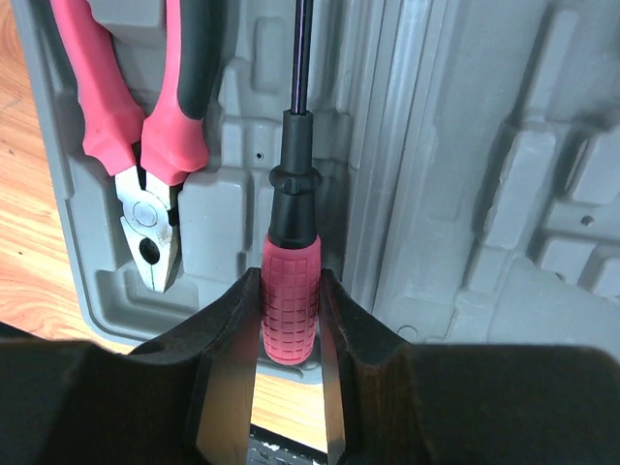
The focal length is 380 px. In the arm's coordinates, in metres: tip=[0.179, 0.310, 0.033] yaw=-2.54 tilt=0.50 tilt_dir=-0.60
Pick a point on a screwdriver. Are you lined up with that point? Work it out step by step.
Screwdriver: pixel (292, 254)
Going straight down, the gripper lands at: (291, 279)
Error right in the image ≈ 0.006 m
Error up in the image ≈ 0.020 m
Image right, in the arm's axes = (cos(yaw), sin(yaw)) = (cos(-2.54), sin(-2.54)) = (-0.824, -0.566)
Image up, in the arm's axes = (-sin(yaw), cos(yaw)) = (0.566, -0.824)
Move = error right × image right + error up × image up = 0.006 × (-0.824, -0.566) + 0.020 × (0.566, -0.824) = (0.006, -0.020) m
Goal = tip + move = (0.179, 0.310) + (0.006, -0.020) = (0.185, 0.290) m
Length of the move = √(0.006² + (-0.020)²) = 0.021 m
Lined up (within 0.02 m)? 0.021 ≥ 0.02, so no
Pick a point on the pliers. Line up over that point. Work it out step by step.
Pliers: pixel (149, 154)
Going straight down, the gripper lands at: (291, 279)
Error right in the image ≈ -0.049 m
Error up in the image ≈ 0.048 m
Image right, in the arm's axes = (cos(yaw), sin(yaw)) = (cos(-2.54), sin(-2.54)) = (-0.824, -0.566)
Image up, in the arm's axes = (-sin(yaw), cos(yaw)) = (0.566, -0.824)
Move = error right × image right + error up × image up = -0.049 × (-0.824, -0.566) + 0.048 × (0.566, -0.824) = (0.068, -0.012) m
Goal = tip + move = (0.179, 0.310) + (0.068, -0.012) = (0.247, 0.298) m
Length of the move = √(0.068² + (-0.012)²) = 0.069 m
Lined up before moving (within 0.02 m)? 0.069 ≥ 0.02, so no
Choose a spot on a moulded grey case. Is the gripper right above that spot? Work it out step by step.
Moulded grey case: pixel (468, 130)
Going straight down, the gripper lands at: (291, 279)
Error right in the image ≈ 0.060 m
Error up in the image ≈ 0.059 m
Image right, in the arm's axes = (cos(yaw), sin(yaw)) = (cos(-2.54), sin(-2.54)) = (-0.824, -0.566)
Image up, in the arm's axes = (-sin(yaw), cos(yaw)) = (0.566, -0.824)
Move = error right × image right + error up × image up = 0.060 × (-0.824, -0.566) + 0.059 × (0.566, -0.824) = (-0.016, -0.083) m
Goal = tip + move = (0.179, 0.310) + (-0.016, -0.083) = (0.163, 0.227) m
Length of the move = √((-0.016)² + (-0.083)²) = 0.085 m
Lined up (within 0.02 m)? 0.085 ≥ 0.02, so no
